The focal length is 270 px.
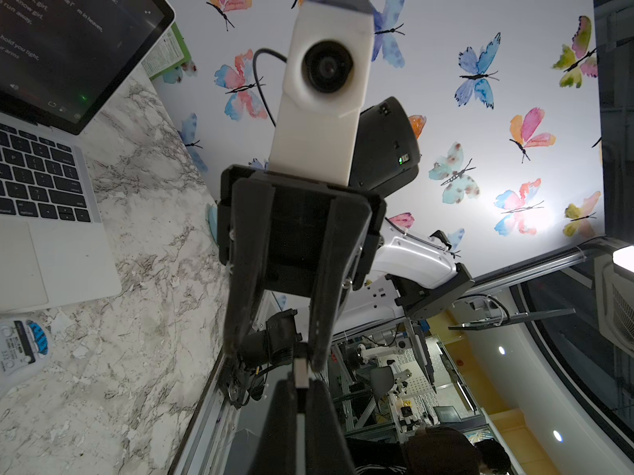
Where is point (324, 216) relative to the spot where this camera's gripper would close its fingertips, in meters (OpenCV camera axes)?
(0.010, -0.061, 0.033)

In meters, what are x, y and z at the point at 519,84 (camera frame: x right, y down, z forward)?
(0.463, -0.329, 0.657)

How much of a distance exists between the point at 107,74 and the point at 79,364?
0.322m

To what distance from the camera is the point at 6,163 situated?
25.6cm

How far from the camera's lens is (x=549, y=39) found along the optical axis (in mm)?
627

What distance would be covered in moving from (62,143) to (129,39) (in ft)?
0.500

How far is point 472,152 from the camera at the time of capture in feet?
2.323

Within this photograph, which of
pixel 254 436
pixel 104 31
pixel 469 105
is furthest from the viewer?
pixel 469 105

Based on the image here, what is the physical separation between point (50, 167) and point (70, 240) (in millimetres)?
89

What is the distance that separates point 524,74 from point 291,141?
0.771 m

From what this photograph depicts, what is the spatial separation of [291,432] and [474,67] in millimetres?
797

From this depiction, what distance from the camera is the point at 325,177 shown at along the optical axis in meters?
0.137

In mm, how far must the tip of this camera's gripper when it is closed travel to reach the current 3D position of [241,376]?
478

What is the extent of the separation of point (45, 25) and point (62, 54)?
0.031 metres

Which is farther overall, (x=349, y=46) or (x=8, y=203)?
(x=8, y=203)

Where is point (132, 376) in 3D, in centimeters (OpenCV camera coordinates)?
(-23.1, 16.3, 31.4)

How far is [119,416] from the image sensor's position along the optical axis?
11.16 inches

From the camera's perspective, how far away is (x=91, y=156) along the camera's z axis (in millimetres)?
368

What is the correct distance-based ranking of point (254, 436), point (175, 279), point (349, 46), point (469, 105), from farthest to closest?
point (469, 105), point (254, 436), point (175, 279), point (349, 46)

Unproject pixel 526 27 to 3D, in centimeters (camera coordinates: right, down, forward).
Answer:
(44.8, -42.5, 62.0)

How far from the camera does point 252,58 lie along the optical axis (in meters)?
0.634

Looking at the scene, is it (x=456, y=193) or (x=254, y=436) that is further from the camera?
(x=456, y=193)

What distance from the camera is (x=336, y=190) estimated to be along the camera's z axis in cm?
13.1

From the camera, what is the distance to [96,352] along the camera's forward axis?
0.283 meters

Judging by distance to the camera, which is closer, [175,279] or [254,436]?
[175,279]

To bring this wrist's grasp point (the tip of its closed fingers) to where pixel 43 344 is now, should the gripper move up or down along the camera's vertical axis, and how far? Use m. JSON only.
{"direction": "down", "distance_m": 0.038}

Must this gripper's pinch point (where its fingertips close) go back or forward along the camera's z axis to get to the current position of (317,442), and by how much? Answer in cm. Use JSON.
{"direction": "back", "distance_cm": 3.0}
